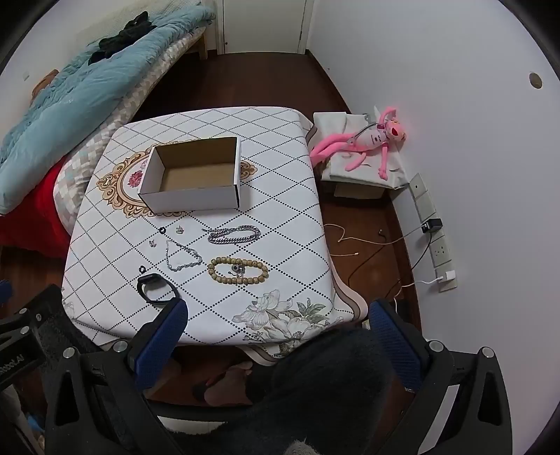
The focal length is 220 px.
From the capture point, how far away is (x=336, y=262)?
82.8cm

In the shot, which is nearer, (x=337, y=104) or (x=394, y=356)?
(x=394, y=356)

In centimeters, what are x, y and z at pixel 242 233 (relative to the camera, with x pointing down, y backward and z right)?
(-0.8, -37.2, -6.3)

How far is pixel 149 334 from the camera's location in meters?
0.07

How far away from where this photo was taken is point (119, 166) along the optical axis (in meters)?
0.41

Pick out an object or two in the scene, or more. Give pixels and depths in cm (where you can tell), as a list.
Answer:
- wooden bead bracelet (238, 271)
- black wristband (156, 289): 31.9 cm
- thin silver chain (182, 256)
- thick silver chain (235, 235)
- pink plush toy (368, 140): 77.7 cm

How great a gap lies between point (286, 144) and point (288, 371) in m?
0.47

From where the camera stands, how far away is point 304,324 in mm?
321

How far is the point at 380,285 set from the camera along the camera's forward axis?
803mm

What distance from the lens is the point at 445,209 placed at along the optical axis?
0.55m

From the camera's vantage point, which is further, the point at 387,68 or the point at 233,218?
the point at 387,68

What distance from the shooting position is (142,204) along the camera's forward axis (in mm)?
378

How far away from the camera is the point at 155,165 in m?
0.37

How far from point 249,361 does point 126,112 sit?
98.4 cm

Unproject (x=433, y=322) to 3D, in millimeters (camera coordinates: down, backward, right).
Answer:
(316, -606, 577)

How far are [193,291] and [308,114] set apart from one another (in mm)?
1289

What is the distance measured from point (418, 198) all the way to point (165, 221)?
82.4 centimetres

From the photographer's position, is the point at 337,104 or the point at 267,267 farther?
the point at 337,104
